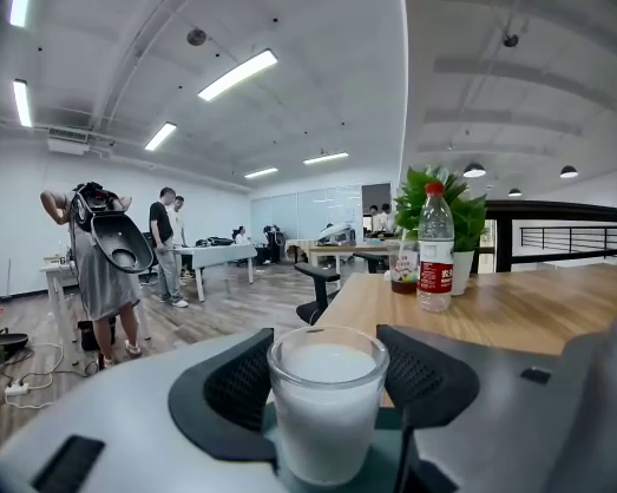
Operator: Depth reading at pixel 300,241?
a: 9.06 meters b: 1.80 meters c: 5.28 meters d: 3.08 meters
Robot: c
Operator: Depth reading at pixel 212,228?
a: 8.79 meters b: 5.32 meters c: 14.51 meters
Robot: b
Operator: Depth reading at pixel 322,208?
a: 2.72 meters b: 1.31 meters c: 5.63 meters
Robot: c
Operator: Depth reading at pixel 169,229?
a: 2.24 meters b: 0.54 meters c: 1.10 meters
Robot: a
